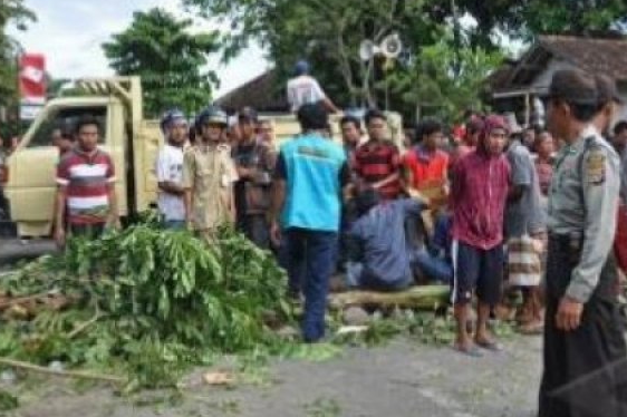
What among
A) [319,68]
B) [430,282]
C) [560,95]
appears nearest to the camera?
[560,95]

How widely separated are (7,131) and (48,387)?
22550 millimetres

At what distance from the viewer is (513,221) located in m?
8.23

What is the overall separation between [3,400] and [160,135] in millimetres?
6628

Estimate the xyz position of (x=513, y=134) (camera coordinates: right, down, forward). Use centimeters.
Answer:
(184, -68, 949)

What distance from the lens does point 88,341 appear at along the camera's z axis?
689cm

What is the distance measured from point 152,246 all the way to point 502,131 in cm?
257

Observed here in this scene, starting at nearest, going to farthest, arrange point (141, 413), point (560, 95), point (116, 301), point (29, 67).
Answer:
1. point (560, 95)
2. point (141, 413)
3. point (116, 301)
4. point (29, 67)

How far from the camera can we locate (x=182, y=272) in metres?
6.95

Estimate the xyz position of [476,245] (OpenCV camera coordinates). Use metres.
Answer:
(1.16, 0.26, 7.32)

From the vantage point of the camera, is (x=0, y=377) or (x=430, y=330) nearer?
(x=0, y=377)

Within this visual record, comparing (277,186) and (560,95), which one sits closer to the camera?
(560,95)

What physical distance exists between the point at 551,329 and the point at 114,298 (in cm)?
327

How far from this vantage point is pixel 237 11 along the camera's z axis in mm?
29384

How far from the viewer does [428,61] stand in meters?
25.6

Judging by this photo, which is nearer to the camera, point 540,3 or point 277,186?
point 277,186

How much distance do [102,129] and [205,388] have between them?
6.27 metres

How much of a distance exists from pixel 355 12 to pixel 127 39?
7.38 metres

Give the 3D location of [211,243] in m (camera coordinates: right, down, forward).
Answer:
(-0.75, 0.26, 7.64)

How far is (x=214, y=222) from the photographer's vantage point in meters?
8.50

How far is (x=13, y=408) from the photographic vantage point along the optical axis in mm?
5917

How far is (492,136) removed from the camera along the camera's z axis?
728 cm

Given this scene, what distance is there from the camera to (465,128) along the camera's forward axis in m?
10.5
